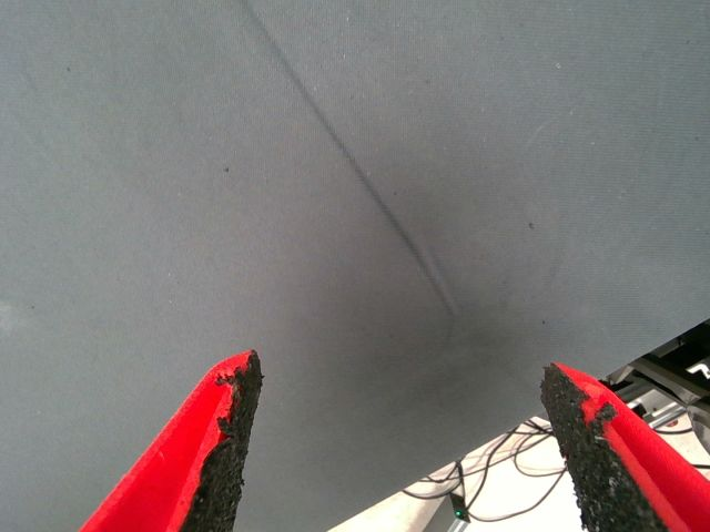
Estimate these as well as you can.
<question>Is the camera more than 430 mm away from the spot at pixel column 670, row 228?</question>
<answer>no</answer>
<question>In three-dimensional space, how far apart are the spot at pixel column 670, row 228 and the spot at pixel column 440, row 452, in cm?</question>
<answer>14.8 cm</answer>
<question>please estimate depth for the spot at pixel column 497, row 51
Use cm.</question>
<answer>16.6 cm</answer>
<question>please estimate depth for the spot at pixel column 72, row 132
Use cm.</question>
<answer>17.0 cm</answer>
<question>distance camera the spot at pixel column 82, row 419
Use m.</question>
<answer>0.206 m</answer>
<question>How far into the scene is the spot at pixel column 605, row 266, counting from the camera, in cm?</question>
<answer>19.1 cm</answer>
